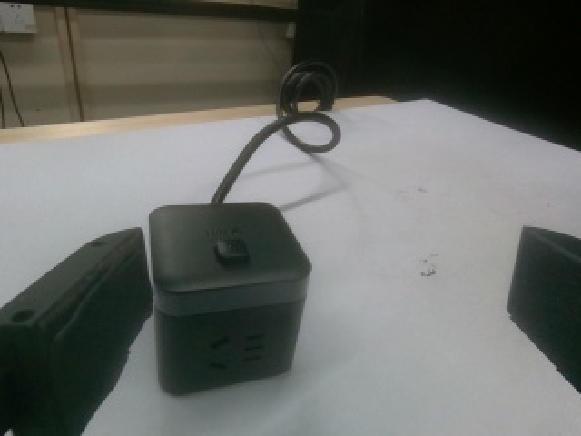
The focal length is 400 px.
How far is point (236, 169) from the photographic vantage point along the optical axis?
25.9cm

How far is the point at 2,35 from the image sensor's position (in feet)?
3.711

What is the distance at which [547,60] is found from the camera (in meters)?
0.799

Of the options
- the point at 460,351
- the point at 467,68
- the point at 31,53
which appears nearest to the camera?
the point at 460,351

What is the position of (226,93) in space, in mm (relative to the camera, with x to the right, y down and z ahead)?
(-277, -534, 1693)

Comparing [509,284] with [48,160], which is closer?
[509,284]

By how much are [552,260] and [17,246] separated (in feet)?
0.859

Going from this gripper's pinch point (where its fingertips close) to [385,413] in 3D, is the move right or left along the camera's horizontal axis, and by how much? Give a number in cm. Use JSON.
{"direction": "right", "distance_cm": 3.1}

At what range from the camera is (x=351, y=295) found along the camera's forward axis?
0.228m

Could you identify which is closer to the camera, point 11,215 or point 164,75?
point 11,215

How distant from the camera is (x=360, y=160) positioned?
1.347ft

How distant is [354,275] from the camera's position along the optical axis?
24.4cm

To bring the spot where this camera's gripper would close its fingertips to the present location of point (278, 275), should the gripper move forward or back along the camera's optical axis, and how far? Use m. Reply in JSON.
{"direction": "forward", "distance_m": 0.034}

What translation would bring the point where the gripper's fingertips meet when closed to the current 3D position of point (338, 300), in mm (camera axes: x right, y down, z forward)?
(17, 39, 109)

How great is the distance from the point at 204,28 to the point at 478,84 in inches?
41.16

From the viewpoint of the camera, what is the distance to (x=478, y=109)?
0.947 meters

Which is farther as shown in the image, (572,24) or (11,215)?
(572,24)

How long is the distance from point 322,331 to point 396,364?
1.53 inches

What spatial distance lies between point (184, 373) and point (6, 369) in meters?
0.108

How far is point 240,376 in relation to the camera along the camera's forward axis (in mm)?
166

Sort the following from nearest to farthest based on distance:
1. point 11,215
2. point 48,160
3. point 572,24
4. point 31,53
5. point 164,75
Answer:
point 11,215 → point 48,160 → point 572,24 → point 31,53 → point 164,75

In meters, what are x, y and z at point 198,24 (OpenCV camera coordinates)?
(-0.346, -0.731, 1.484)

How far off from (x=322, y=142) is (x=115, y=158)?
0.213 m

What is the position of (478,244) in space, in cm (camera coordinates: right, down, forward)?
(14.3, 2.0, 29.9)

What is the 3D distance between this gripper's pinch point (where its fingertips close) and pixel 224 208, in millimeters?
79

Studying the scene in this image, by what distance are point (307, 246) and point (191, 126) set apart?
0.231 m

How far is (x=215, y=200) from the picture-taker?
244 mm
